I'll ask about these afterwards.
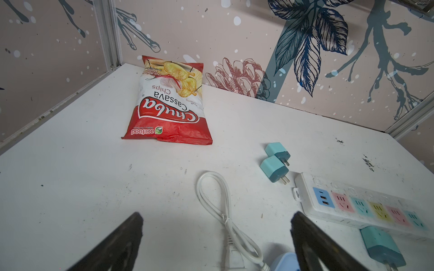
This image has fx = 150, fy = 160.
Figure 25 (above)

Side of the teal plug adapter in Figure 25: right.
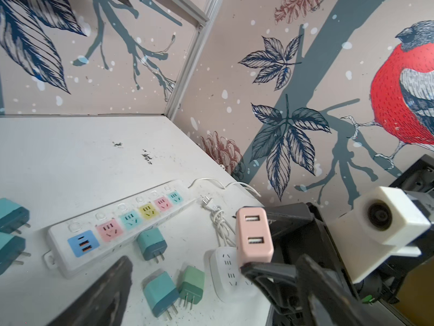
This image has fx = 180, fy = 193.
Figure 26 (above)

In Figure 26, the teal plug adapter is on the left.
